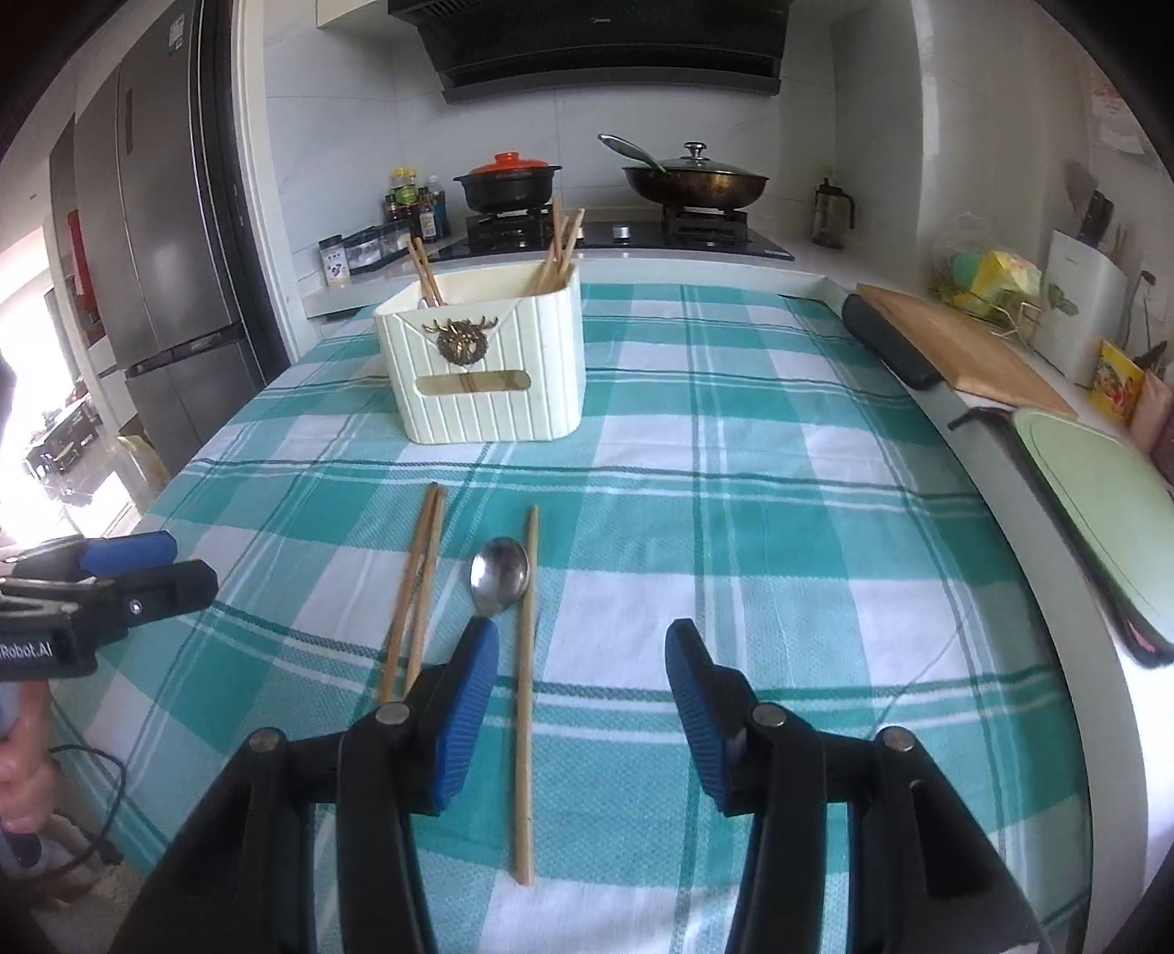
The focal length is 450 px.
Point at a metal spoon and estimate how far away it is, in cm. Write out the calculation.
Location: (499, 577)
Opposite edges: (500, 537), (500, 613)
Span in the image = 613 - 537 = 76 px
Physical span: about 4.4 cm
Depth = focal length * physical span / span in the image = 450 * 4.4 / 76 = 26.1 cm
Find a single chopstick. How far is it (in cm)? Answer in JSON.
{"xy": [527, 690], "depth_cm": 21.1}
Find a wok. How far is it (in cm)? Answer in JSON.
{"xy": [694, 183], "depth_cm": 69.3}
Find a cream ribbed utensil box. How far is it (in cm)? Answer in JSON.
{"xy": [487, 362], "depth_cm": 32.7}
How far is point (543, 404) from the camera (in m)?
0.351
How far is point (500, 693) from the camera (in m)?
0.213
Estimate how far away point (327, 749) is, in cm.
6.8
